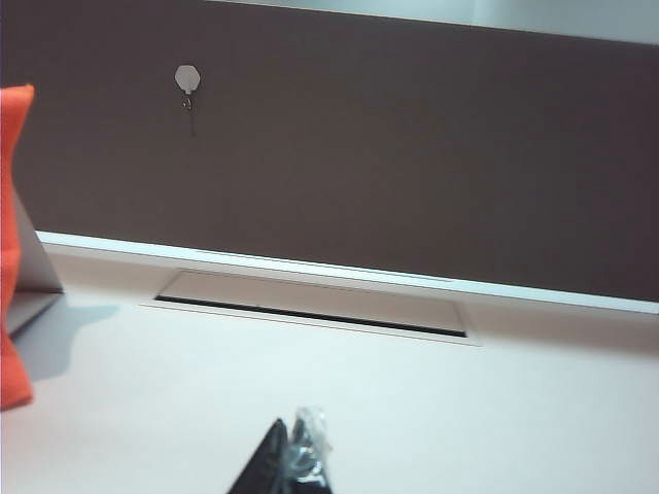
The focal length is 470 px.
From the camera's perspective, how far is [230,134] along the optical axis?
2.001 feet

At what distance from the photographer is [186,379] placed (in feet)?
1.371

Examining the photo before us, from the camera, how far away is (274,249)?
661 millimetres

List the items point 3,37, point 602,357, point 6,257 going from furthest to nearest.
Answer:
1. point 3,37
2. point 602,357
3. point 6,257

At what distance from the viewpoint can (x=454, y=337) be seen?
0.542m

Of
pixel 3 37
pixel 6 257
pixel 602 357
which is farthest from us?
pixel 3 37

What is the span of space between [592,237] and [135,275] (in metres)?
0.608

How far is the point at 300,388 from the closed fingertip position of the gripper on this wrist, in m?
0.339

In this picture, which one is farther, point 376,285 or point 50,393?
point 376,285

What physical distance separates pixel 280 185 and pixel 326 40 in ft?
0.620

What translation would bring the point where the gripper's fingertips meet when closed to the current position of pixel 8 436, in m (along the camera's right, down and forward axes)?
(-0.223, 0.099, 0.236)

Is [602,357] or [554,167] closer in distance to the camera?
[602,357]

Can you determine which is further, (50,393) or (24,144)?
(24,144)

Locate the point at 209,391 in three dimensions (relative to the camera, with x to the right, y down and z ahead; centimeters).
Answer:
(-10.8, 12.6, 40.4)

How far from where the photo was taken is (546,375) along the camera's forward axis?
0.484 m

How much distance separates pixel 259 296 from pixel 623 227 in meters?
0.485

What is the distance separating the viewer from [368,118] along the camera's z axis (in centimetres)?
59.3

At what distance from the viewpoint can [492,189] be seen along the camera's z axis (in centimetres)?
61.5

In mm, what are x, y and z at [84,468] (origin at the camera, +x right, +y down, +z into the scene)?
(-167, 149, 314)

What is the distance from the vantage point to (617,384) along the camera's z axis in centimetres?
48.1

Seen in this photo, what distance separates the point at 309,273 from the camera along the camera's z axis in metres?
0.668

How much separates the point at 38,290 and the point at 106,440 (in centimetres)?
28.0

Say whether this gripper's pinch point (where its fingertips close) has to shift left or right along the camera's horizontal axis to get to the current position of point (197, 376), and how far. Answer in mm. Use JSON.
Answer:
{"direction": "left", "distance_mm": 115}

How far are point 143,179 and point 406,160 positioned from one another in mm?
354

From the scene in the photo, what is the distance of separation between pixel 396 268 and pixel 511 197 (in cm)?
17.8

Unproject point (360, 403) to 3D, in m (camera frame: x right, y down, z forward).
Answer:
(0.022, 0.138, 0.409)

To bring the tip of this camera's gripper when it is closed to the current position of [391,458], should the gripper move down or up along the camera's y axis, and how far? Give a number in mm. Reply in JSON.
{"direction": "down", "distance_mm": 122}
